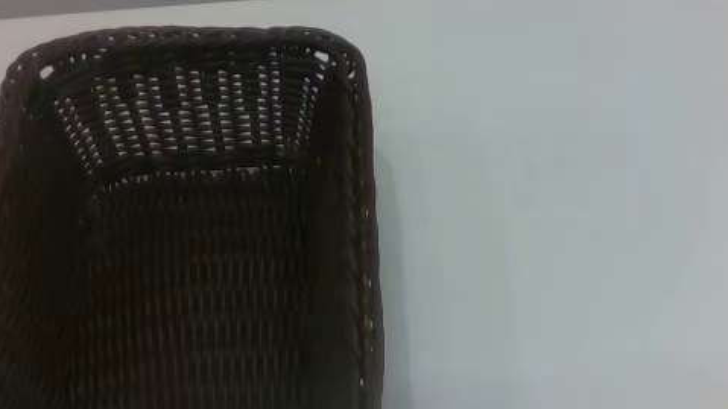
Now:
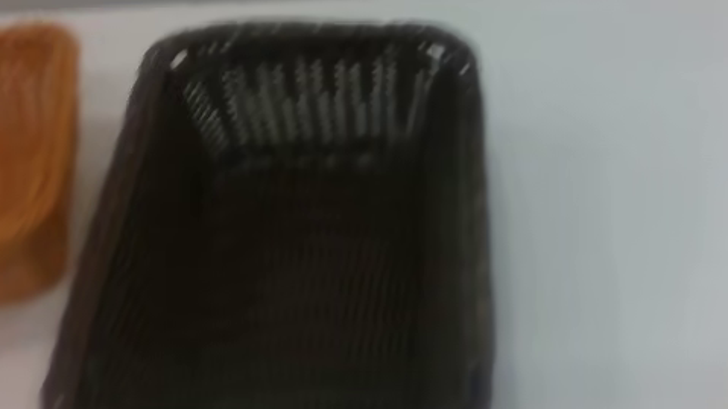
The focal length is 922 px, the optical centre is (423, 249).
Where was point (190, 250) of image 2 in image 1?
[63, 274]
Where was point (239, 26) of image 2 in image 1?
[112, 34]
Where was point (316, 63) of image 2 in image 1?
[196, 71]
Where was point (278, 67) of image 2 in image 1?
[155, 77]
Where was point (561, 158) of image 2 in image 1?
[456, 165]
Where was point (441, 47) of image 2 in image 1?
[327, 52]
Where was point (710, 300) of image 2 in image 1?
[607, 304]
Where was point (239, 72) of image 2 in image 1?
[113, 83]
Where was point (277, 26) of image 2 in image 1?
[149, 34]
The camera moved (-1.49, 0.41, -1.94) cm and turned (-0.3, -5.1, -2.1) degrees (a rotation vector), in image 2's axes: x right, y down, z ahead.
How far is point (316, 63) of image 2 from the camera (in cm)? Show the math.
Match in image 1: (196, 71)
Lens distortion: small
Without the rotation = (196, 71) rotated by (0.3, 5.1, 2.1) degrees = (288, 63)
Parallax in x = 288 - 316 = -28 px
Pixels from centre = 288 - 423 = -135 px
Depth = (focal length × move right - pixels from centre × move ahead) / parallax = (922 × (-1.49) - (-135) × (-1.94)) / (-28) = (-1373.78 - 261.9) / (-28) = -1635.68 / (-28) = 58.4 cm
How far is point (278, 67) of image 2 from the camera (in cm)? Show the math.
Match in image 1: (155, 77)
Lens distortion: small
Without the rotation = (155, 77) rotated by (0.3, 5.1, 2.1) degrees = (248, 68)
Parallax in x = 248 - 278 = -30 px
Pixels from centre = 248 - 423 = -175 px
Depth = (focal length × move right - pixels from centre × move ahead) / parallax = (922 × (-1.49) - (-175) × (-1.94)) / (-30) = (-1373.78 - 339.5) / (-30) = -1713.28 / (-30) = 57.1 cm
